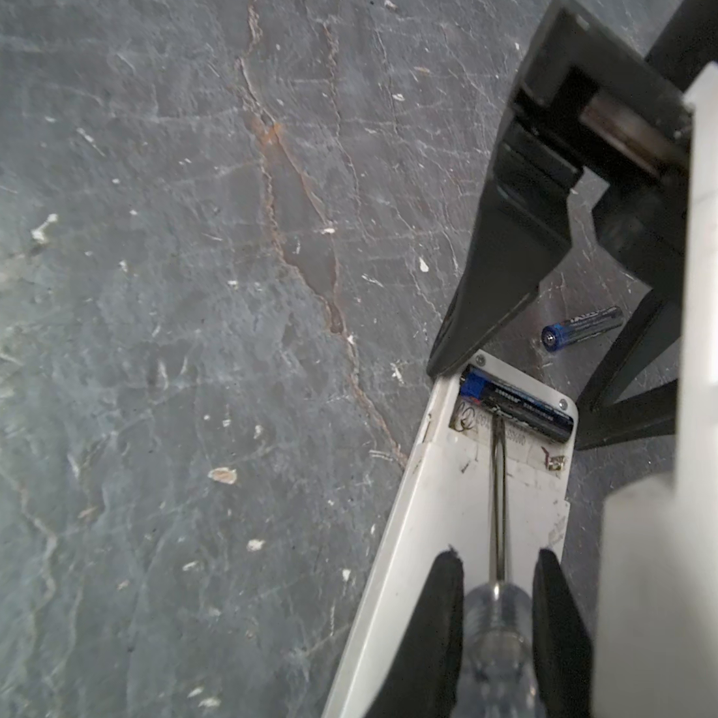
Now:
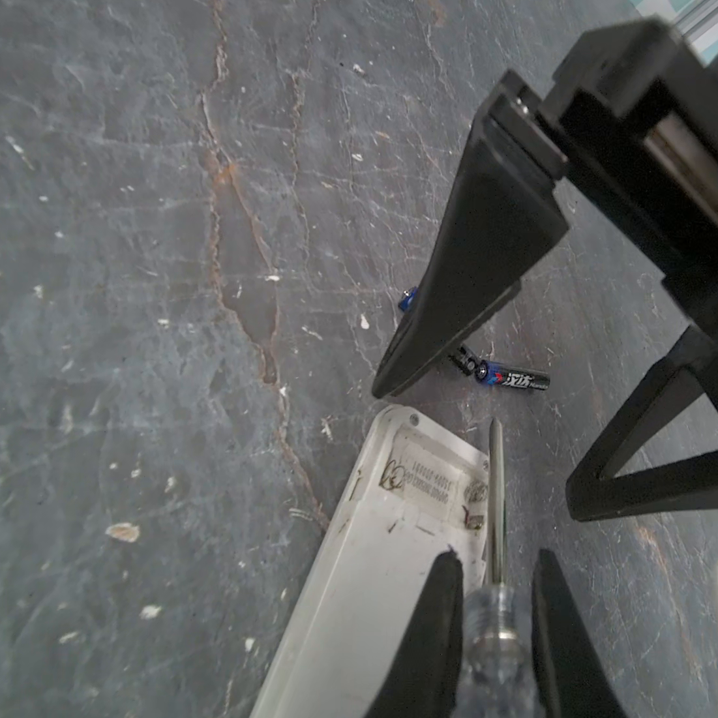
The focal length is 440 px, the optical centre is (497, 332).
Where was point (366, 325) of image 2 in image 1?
[425, 268]
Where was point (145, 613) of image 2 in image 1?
[250, 546]
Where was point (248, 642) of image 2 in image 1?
[345, 573]
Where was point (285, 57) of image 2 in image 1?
[315, 6]
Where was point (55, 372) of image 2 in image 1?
[147, 336]
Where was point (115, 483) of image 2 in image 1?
[210, 432]
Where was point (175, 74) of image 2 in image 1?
[213, 43]
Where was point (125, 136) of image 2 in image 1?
[177, 112]
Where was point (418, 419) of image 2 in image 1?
[485, 360]
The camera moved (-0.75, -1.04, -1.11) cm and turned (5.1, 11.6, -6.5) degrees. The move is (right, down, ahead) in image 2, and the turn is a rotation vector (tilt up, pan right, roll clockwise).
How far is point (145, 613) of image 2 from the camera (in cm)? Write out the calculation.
In image 1: (250, 546)
Lens distortion: small, but non-square pixels can throw off triangulation
Estimated depth: about 10.7 cm
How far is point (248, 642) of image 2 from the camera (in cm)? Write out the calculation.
In image 1: (345, 573)
Lens distortion: small, but non-square pixels can throw off triangulation
Estimated depth: about 11.9 cm
